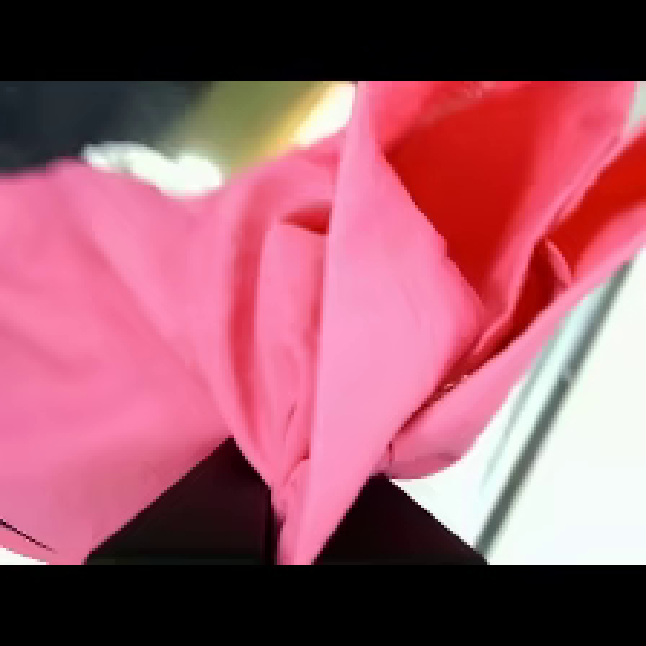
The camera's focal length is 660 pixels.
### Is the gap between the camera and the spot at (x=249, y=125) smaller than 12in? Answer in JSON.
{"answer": false}

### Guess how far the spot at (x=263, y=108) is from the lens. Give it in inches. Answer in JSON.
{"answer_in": 22.2}

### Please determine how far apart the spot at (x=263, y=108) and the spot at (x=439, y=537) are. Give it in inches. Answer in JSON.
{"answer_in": 19.3}

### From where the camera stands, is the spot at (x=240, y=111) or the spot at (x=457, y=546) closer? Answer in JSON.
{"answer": "spot at (x=457, y=546)"}

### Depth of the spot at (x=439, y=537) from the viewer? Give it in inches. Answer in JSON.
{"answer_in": 5.8}

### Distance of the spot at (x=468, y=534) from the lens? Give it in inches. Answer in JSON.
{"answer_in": 19.3}

